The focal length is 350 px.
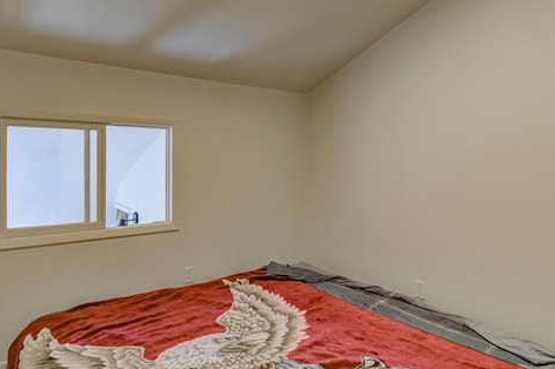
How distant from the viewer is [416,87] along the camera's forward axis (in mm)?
2632

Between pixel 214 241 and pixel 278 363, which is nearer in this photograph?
pixel 278 363

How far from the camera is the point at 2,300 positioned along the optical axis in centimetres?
223

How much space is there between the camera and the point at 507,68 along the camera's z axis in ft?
6.98

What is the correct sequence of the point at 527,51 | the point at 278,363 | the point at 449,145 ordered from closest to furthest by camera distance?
the point at 278,363 → the point at 527,51 → the point at 449,145

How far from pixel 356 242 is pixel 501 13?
197 centimetres

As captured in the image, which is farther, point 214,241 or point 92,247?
point 214,241

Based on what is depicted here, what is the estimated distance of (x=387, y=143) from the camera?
286 cm

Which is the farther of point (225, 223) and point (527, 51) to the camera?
point (225, 223)

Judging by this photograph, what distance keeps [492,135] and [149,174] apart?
2733 millimetres

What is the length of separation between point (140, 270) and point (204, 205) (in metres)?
0.72

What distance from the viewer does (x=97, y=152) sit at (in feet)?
8.33

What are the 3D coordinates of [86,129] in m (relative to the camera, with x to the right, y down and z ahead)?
(-1.39, -0.40, 2.50)

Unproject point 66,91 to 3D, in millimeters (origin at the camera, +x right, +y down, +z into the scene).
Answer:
(-1467, -652, 2379)

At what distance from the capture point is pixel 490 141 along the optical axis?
87.6 inches

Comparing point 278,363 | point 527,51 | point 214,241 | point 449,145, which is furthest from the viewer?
point 214,241

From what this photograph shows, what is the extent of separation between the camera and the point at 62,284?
7.95 ft

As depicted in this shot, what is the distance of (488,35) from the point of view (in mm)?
2206

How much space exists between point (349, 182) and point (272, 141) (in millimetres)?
859

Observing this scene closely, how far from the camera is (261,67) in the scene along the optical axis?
2983mm

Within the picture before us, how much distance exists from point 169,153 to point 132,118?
16.3 inches

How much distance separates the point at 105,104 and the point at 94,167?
0.47 meters

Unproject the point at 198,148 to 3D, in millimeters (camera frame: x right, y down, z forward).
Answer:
(-689, -315, 3017)
